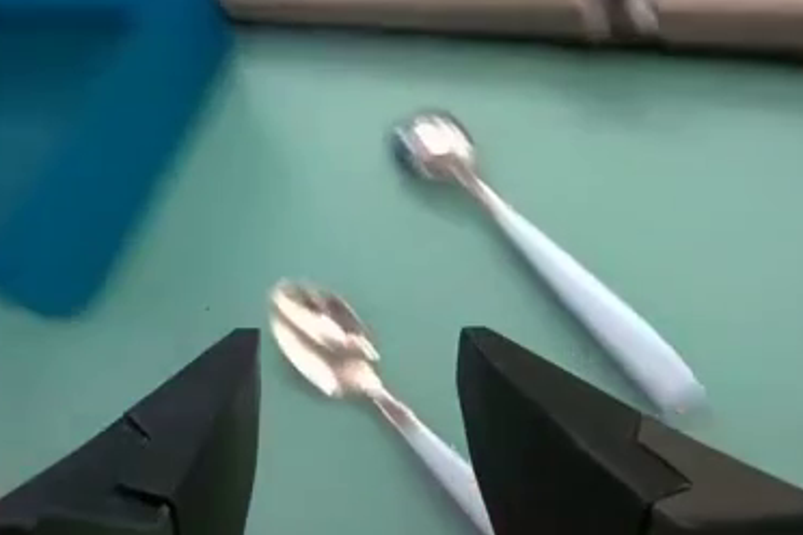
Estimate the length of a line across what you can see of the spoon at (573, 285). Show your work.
Physical size ≈ 13.0 cm
Edges: (409, 121), (694, 406)
Size in the image = √((694 − 409)² + (406 − 121)²) = 403 px
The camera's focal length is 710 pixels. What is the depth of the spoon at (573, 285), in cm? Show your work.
Distance from the camera = focal length × physical size / size in the image = 710 × 13.0 / 403 = 22.9 cm
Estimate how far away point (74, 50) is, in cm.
31.9
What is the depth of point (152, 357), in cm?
24.1
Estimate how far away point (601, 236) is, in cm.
22.3
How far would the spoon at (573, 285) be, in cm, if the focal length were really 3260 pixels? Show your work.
Distance from the camera = focal length × physical size / size in the image = 3260 × 13.0 / 403 = 105.2 cm
